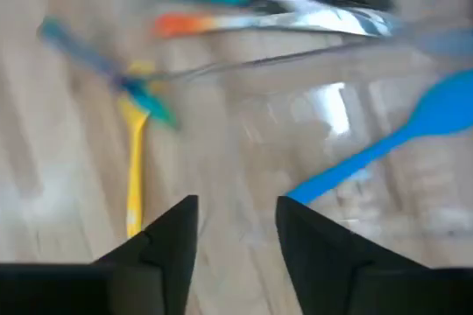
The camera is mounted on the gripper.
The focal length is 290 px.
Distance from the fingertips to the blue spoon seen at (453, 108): 24 centimeters.
